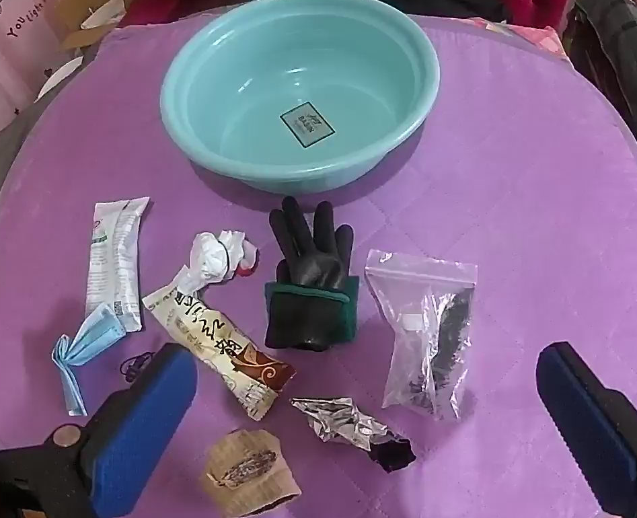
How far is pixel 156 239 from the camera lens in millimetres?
407

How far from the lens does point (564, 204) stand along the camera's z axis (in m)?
0.368

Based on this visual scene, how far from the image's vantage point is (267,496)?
10.65 inches

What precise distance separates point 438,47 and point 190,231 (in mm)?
391

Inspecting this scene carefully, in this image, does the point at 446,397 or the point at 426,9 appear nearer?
the point at 446,397

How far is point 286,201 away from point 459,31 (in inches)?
14.34

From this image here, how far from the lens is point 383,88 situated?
1.427 ft

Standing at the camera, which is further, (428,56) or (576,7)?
(576,7)

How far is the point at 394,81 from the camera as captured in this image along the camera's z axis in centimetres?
41.4

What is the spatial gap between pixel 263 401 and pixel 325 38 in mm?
400

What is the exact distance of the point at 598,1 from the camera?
879 millimetres

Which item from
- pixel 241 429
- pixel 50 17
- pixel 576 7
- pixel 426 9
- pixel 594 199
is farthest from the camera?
pixel 50 17

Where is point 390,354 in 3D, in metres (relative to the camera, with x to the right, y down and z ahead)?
(0.059, 0.081, 0.341)

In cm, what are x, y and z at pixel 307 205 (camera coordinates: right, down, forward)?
(-1.2, -5.3, 40.8)

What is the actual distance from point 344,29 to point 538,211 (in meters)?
0.299

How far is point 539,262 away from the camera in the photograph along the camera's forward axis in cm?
35.0

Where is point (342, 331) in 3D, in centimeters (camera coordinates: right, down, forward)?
(1.9, 6.0, 34.1)

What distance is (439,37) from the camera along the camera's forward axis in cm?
49.2

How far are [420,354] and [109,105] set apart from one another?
0.494m

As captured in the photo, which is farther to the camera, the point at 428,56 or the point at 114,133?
the point at 114,133

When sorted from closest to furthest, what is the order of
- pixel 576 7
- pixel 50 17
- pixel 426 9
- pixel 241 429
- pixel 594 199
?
pixel 241 429
pixel 594 199
pixel 426 9
pixel 576 7
pixel 50 17

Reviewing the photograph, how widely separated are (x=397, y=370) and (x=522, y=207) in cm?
20.5

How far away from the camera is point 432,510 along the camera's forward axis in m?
0.283
